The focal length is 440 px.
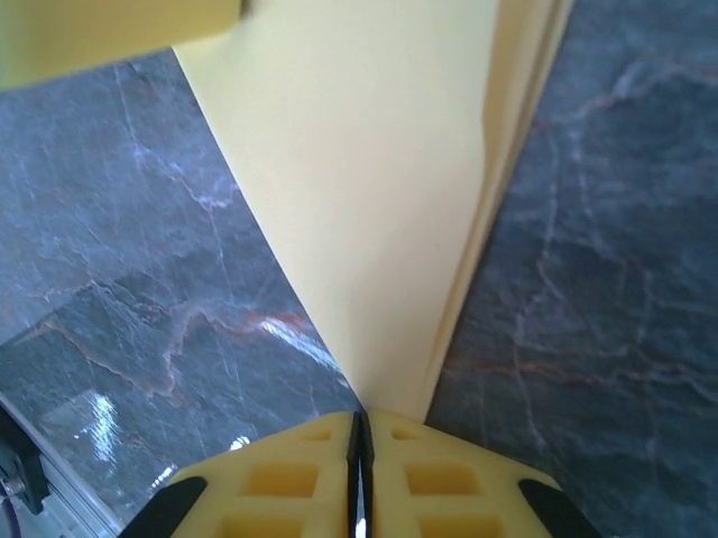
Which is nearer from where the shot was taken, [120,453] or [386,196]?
[386,196]

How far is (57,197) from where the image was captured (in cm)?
14.1

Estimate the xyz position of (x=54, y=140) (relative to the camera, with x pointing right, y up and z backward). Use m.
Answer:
(-0.092, 0.037, -0.130)

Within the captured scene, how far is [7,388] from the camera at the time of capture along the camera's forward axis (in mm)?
268

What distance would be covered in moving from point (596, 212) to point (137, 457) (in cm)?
19.5

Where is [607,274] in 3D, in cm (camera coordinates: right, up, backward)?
(3.2, -0.1, -5.7)

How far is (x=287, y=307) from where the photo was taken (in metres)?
0.095

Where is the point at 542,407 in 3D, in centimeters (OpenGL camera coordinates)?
(2.8, -2.2, -6.9)

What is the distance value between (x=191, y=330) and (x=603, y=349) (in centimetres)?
10.1

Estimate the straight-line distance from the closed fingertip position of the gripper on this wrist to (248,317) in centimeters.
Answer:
3.7

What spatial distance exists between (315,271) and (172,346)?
0.070m

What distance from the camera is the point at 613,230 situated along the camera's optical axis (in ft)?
0.181

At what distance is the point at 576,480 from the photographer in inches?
2.75

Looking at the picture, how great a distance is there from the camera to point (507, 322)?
0.067 meters

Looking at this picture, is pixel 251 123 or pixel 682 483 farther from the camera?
pixel 251 123

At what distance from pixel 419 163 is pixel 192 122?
0.179 ft

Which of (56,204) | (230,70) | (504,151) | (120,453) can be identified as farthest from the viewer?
(120,453)

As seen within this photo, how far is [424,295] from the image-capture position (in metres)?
0.073

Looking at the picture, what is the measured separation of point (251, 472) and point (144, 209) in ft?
0.255

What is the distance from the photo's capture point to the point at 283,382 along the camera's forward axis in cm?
10.5

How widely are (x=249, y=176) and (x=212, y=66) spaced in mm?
21

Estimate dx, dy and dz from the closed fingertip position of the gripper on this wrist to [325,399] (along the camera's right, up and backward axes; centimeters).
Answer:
(-0.9, 0.5, -0.5)

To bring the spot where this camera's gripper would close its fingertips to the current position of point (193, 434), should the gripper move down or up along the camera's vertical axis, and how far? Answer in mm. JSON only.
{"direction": "down", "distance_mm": 20}

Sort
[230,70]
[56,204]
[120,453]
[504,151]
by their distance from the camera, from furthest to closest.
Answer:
1. [120,453]
2. [56,204]
3. [230,70]
4. [504,151]

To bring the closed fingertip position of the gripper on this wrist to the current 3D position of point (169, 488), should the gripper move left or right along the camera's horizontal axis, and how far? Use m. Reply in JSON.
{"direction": "left", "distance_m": 0.028}

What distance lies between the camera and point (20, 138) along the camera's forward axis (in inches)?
5.61
